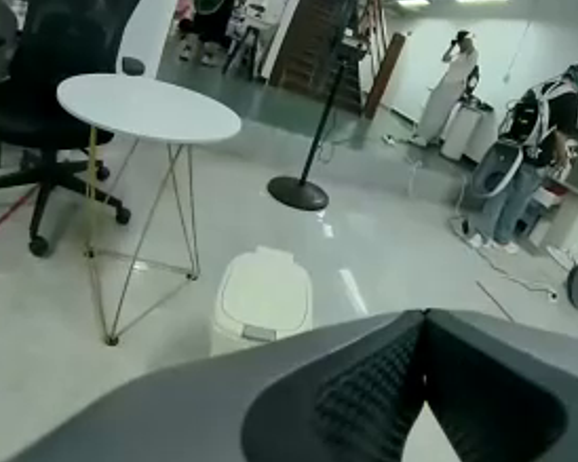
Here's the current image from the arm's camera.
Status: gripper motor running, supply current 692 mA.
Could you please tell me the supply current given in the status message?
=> The supply current is 692 mA.
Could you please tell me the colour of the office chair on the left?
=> Black
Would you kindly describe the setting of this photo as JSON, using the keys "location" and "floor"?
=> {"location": "indoor room", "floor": "pale and shiny"}
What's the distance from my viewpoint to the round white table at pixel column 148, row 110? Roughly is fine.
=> Along the camera's viewing axis, the round white table at pixel column 148, row 110 is 0.8 meters out.
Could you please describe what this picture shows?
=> A tilted view from above a gripper shows an indoor workspace with a round table, an office chair, a lidded bin, a stand with a round base and a few people in the background.
